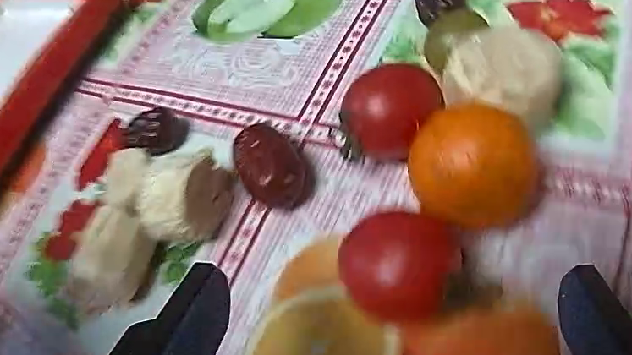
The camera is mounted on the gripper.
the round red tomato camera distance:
12.3 centimeters
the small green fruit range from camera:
17.6 centimeters
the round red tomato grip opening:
3.0 centimeters
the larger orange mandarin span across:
3.6 centimeters
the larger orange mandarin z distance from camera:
13.0 centimeters
